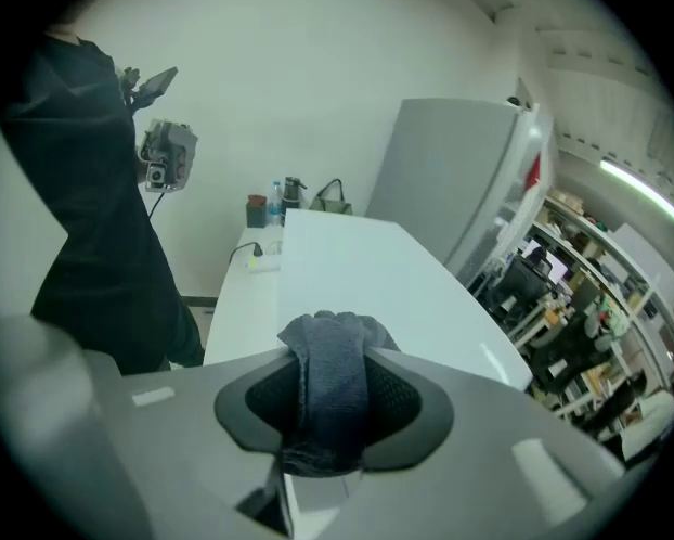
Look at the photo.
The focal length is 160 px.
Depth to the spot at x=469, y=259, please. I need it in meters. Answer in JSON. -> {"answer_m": 0.453}
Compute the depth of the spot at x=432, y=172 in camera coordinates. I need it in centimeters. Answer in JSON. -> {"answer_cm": 48.5}
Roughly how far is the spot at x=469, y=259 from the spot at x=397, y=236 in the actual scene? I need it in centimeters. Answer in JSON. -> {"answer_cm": 32.1}
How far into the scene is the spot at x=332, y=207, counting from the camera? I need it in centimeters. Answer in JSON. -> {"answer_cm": 75.9}
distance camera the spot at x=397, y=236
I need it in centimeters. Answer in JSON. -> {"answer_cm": 35.7}
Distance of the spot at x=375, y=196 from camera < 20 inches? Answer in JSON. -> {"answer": false}
